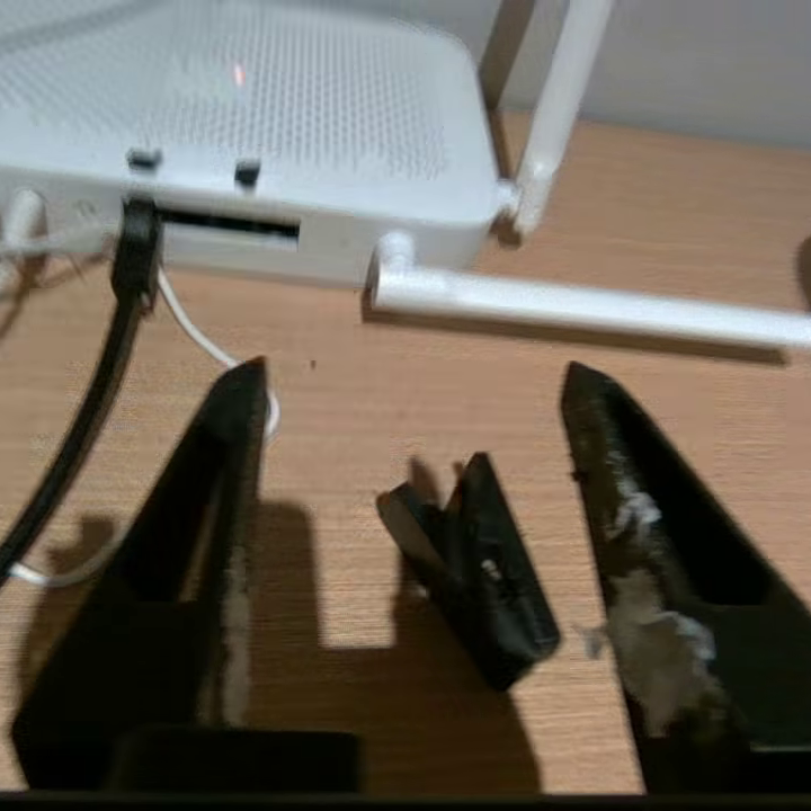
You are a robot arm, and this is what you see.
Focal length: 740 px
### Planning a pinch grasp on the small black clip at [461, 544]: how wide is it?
The estimated width of the small black clip at [461, 544] is 1.1 in.

